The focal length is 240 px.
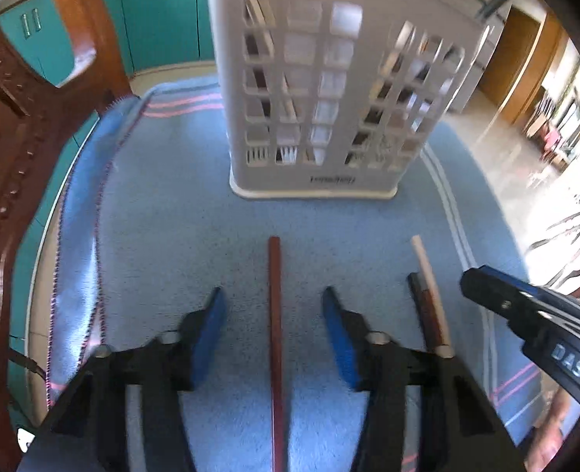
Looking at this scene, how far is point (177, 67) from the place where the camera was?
1046 millimetres

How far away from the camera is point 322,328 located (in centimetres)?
13.2

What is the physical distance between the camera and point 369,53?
3.18 inches

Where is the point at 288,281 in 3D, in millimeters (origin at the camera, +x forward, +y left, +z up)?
(144, 1, -27)

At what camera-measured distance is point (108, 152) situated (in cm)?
15.1

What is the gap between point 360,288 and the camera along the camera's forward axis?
14.8 centimetres

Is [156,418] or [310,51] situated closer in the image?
[156,418]

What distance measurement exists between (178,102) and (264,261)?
7.54 inches

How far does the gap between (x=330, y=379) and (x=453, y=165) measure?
0.247 meters

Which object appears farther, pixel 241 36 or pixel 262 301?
pixel 262 301

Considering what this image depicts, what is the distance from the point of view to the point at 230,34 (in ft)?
0.231

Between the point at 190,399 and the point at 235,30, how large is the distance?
18.0cm

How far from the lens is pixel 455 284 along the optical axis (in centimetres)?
15.7

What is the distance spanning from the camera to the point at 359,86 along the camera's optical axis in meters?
0.099

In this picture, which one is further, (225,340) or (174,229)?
(174,229)

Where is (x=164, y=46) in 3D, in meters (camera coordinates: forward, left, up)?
(0.890, 0.685, 1.077)

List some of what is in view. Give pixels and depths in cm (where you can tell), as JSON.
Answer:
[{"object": "blue cloth", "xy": [166, 236], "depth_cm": 14.3}, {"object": "white slotted utensil basket", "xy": [322, 99], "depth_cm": 10.6}, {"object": "carved wooden chair", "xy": [3, 177]}, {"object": "red-brown chopstick", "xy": [275, 313], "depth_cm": 13.3}]

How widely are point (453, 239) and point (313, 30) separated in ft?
0.628
